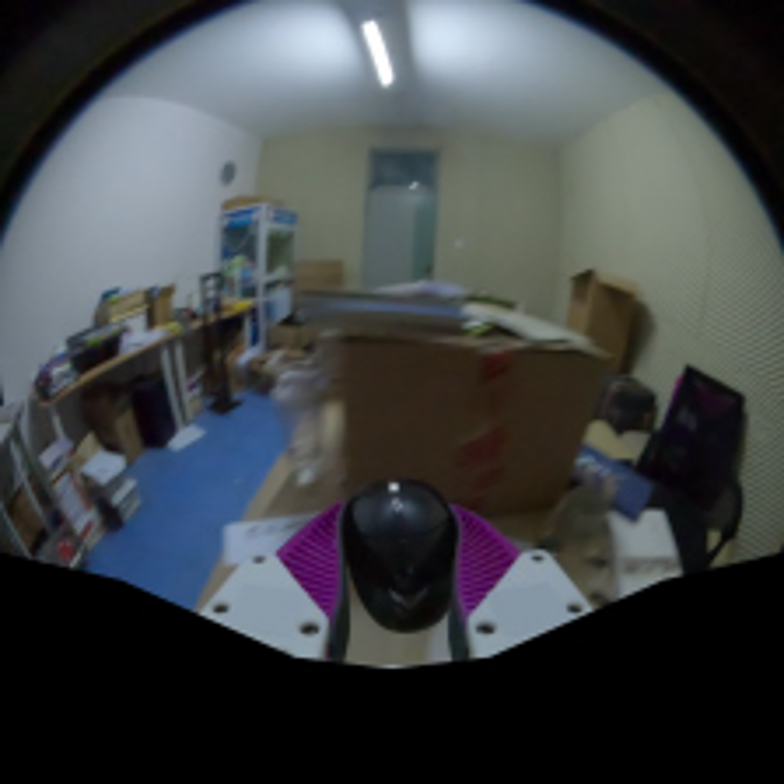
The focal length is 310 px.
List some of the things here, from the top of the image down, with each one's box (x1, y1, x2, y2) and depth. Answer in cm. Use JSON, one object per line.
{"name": "large cardboard box", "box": [294, 259, 343, 294], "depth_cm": 307.5}
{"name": "large cardboard box", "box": [567, 270, 637, 371], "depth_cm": 162.6}
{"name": "large cardboard box", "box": [147, 287, 175, 329], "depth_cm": 178.0}
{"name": "large cardboard box", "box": [266, 322, 318, 350], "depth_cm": 303.7}
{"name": "large cardboard box", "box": [340, 336, 606, 514], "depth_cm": 42.2}
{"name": "clear plastic bottle", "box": [273, 368, 326, 486], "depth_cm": 50.0}
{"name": "white paper sheet", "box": [168, 424, 206, 452], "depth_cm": 195.5}
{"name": "clear plastic bottle", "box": [539, 472, 616, 606], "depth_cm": 43.3}
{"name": "white paper sheet", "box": [224, 511, 318, 567], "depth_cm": 41.6}

